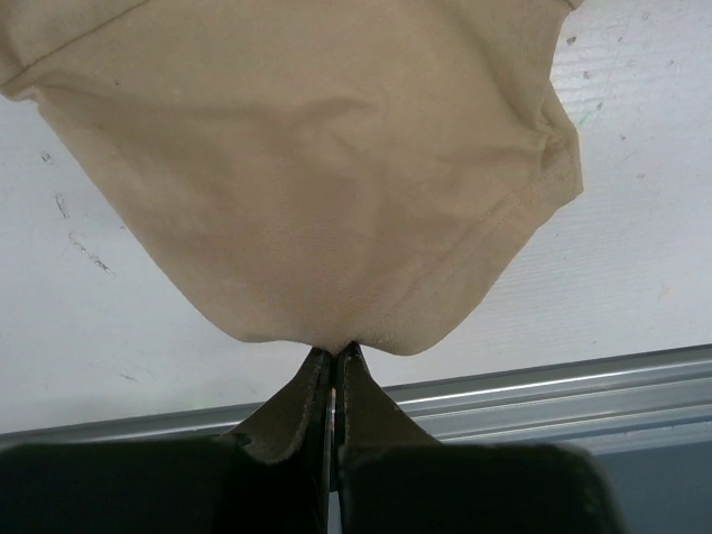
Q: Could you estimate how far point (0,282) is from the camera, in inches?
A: I'd say 8.6 inches.
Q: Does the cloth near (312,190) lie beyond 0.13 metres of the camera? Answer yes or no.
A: Yes
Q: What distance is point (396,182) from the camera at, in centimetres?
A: Around 19.5 centimetres.
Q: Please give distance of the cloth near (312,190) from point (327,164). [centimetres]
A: I get 1.3 centimetres.
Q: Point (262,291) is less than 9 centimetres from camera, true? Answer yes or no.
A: No
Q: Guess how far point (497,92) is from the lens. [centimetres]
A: Estimated at 17.4 centimetres.
